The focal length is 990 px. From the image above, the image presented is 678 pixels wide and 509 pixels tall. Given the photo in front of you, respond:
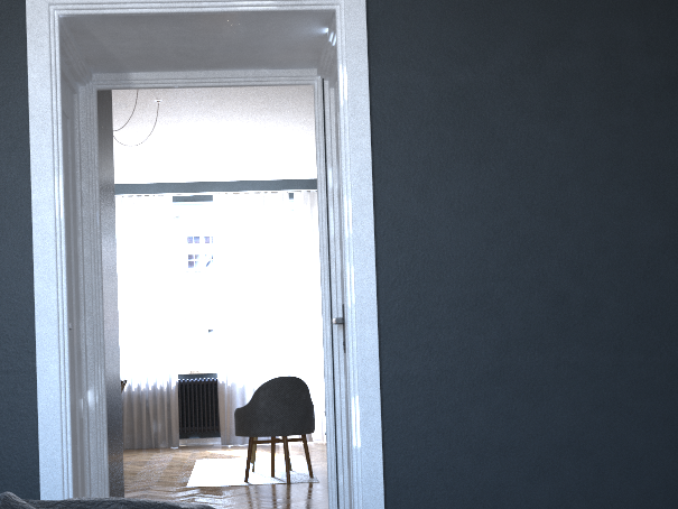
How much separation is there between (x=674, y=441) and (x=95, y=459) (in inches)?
92.3

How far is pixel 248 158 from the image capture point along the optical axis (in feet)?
33.7

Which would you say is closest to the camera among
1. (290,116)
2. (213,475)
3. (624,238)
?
(624,238)

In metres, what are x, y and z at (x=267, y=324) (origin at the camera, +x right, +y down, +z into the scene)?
(-0.79, 0.77, 10.85)

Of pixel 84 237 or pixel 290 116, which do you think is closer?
pixel 84 237

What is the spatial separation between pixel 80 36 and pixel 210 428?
24.3ft

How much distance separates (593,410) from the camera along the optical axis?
3.53 meters

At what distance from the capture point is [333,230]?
14.5ft

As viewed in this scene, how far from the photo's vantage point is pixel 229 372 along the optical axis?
10755 millimetres

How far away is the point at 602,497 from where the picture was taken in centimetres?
350

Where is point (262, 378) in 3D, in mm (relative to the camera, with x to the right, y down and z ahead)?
(-834, 1355, 10789)

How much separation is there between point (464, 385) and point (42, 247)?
5.05 ft

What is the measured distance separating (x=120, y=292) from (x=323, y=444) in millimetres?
2755

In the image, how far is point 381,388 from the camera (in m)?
3.46

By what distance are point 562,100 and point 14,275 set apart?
2.02 m

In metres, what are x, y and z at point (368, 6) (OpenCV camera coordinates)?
(0.10, -0.87, 3.59)

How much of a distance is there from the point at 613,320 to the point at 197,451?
7.26 meters

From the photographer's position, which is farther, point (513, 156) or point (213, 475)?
point (213, 475)

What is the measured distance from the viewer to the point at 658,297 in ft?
11.8

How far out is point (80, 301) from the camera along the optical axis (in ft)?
13.8

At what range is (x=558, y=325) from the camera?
11.6 feet

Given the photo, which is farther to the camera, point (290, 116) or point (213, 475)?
point (290, 116)

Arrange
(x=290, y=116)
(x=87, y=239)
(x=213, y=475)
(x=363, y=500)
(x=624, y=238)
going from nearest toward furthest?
(x=363, y=500) < (x=624, y=238) < (x=87, y=239) < (x=213, y=475) < (x=290, y=116)
